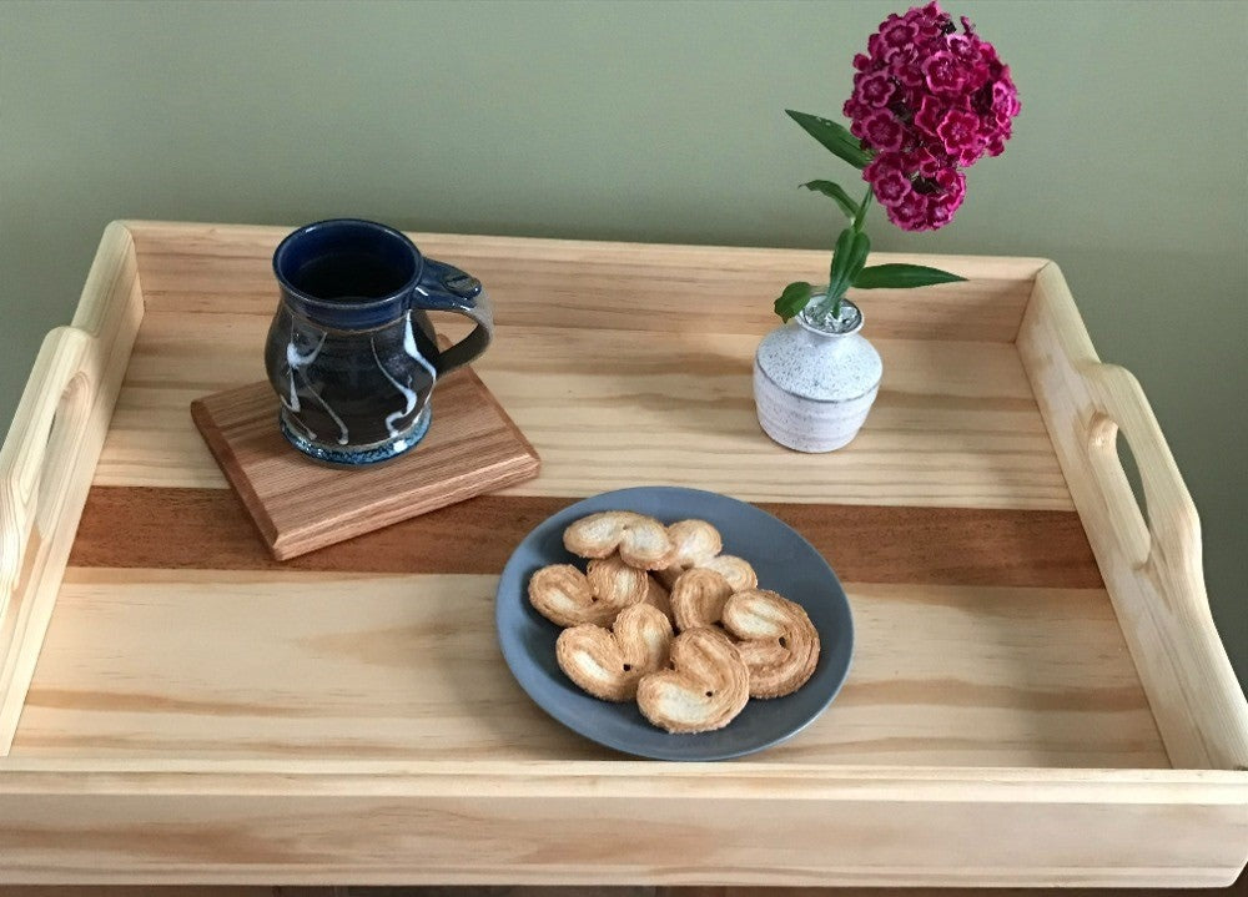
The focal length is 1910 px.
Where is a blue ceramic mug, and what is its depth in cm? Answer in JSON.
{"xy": [362, 338], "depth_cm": 98.2}
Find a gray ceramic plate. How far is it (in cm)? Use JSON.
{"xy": [740, 539], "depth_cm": 102.5}
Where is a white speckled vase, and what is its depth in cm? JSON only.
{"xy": [816, 381], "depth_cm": 106.3}
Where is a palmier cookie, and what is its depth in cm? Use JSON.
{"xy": [587, 591], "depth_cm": 97.8}
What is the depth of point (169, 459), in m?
1.051
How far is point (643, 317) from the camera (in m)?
1.173
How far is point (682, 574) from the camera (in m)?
0.994
